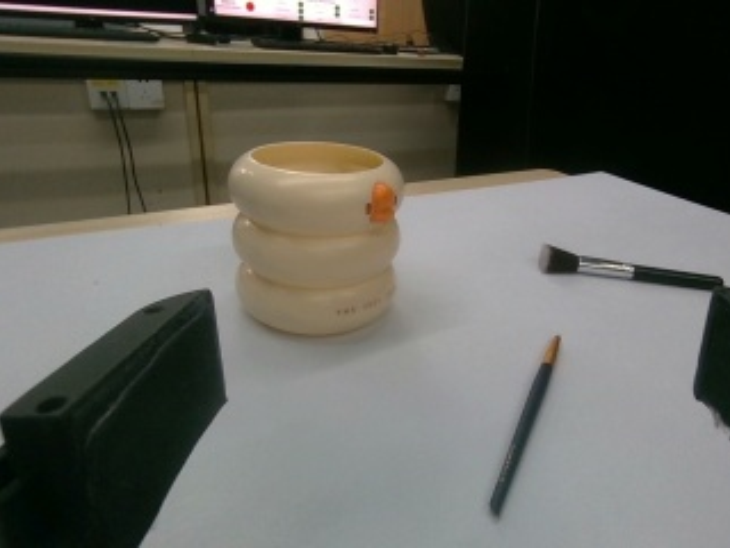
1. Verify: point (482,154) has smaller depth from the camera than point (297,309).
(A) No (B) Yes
A
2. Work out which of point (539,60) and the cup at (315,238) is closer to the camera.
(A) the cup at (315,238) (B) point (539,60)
A
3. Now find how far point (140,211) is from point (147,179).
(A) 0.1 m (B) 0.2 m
A
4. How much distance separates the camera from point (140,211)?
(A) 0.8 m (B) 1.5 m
B
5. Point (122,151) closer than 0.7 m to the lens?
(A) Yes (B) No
B
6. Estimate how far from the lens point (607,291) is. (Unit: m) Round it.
0.4 m.
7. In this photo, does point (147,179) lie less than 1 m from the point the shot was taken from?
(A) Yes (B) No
B
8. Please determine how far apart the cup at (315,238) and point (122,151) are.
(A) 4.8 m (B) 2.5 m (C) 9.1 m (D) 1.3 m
D
